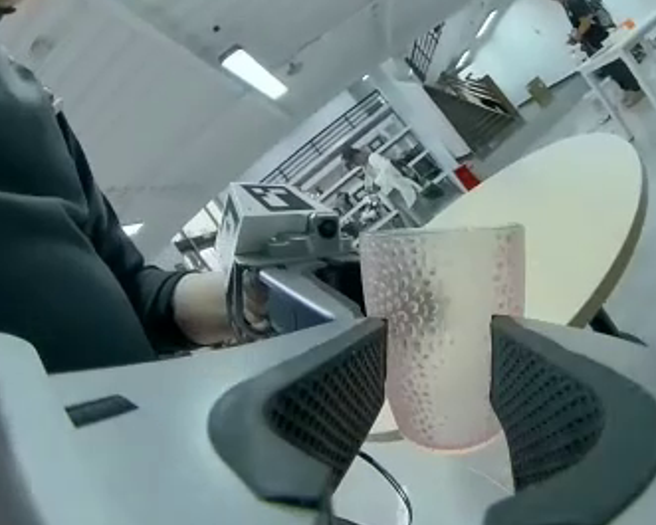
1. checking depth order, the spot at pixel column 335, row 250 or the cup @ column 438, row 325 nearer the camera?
cup @ column 438, row 325
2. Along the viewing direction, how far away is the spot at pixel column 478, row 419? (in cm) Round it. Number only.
12
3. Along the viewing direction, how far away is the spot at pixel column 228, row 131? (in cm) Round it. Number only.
387
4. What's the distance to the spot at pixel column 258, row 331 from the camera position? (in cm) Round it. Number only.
24
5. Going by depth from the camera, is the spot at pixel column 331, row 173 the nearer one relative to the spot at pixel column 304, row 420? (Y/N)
N
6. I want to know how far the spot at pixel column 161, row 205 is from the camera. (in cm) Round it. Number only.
443
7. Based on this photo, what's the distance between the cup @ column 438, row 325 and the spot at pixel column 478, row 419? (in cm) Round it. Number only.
5
